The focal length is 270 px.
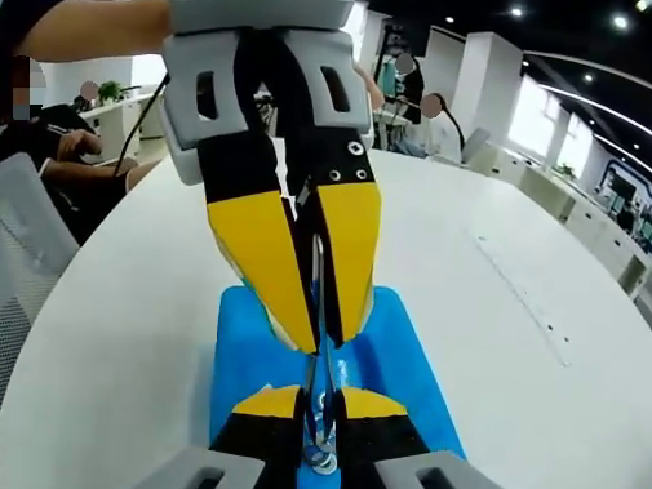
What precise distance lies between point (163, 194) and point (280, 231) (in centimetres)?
40.1

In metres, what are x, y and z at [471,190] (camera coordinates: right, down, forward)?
(0.404, -0.157, 0.671)

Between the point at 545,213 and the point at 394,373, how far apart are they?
0.940m

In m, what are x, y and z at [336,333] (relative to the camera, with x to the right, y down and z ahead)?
(0.003, 0.027, 0.080)

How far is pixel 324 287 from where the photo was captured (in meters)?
0.082

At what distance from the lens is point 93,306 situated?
0.183m

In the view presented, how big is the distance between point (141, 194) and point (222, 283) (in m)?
0.270

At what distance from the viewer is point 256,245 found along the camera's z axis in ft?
0.236

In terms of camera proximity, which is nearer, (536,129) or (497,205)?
(497,205)

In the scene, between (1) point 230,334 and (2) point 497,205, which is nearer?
(1) point 230,334

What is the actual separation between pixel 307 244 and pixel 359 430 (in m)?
0.062

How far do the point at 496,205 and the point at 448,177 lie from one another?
0.550 ft

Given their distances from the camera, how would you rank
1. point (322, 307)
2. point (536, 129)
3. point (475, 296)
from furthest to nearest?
point (536, 129)
point (475, 296)
point (322, 307)

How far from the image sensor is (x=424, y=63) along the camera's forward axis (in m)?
3.491

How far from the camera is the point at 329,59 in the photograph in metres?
0.096

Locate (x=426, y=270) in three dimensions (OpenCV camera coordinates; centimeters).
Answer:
(12.3, 3.0, 31.6)

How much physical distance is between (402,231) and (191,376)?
325mm

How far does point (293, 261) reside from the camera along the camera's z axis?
0.074 metres

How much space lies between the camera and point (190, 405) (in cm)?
14.2

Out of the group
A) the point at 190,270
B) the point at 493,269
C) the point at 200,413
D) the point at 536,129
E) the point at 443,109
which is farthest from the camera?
the point at 536,129

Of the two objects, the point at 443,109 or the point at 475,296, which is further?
the point at 443,109

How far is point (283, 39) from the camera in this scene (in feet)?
0.303

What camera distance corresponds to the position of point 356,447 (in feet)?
0.199
